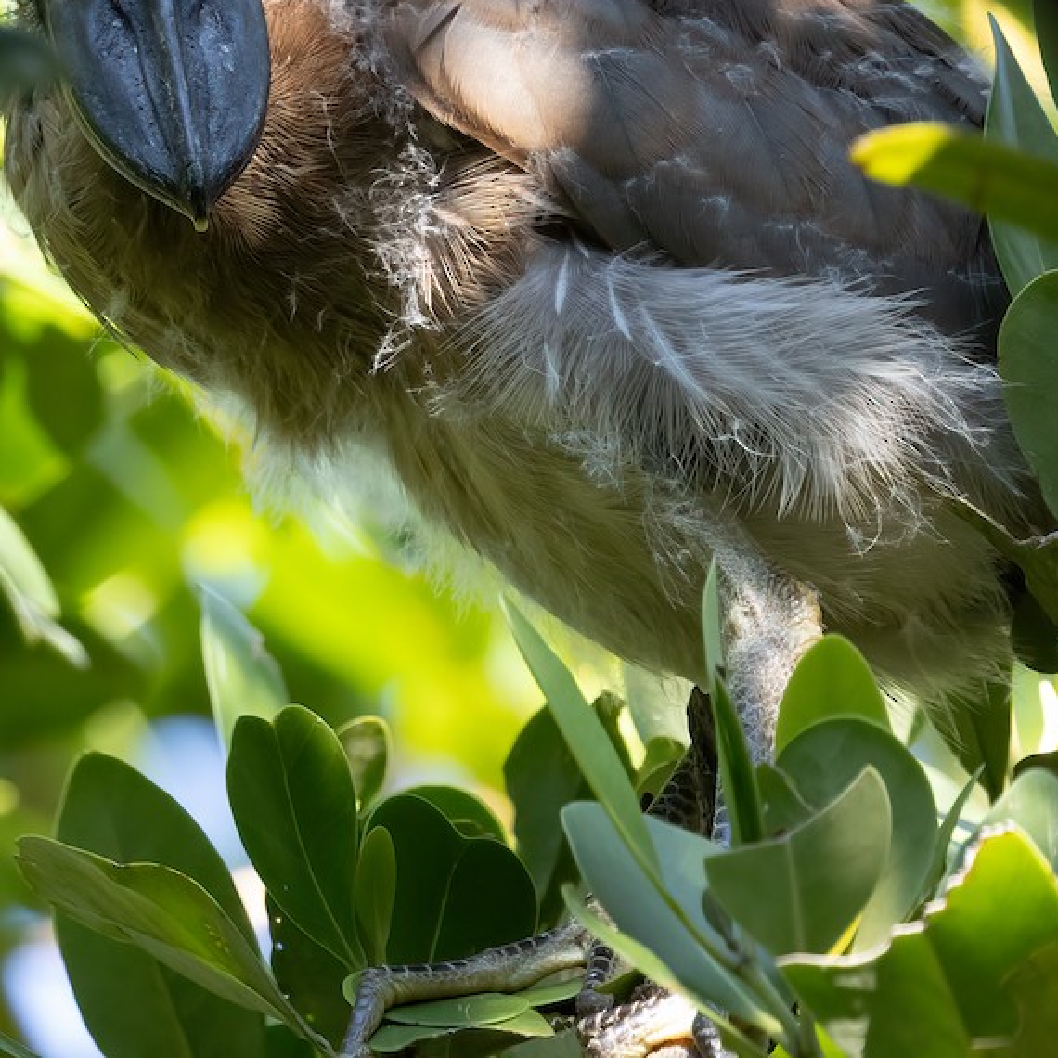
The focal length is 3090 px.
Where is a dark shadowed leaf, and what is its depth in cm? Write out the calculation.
Location: (299, 823)
Edges: (271, 721), (349, 967)
Apparent span = √((349 − 271)² + (967 − 721)²) = 258 px
True span ≈ 6.7 cm
Depth = focal length × true span ÷ apparent span = 3090 × 6.7 ÷ 258 = 80.2 cm
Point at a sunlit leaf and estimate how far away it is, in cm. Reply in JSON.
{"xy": [1036, 195], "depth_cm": 55.1}
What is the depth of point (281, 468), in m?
1.09
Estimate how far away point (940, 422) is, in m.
0.98
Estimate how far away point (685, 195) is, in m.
0.97
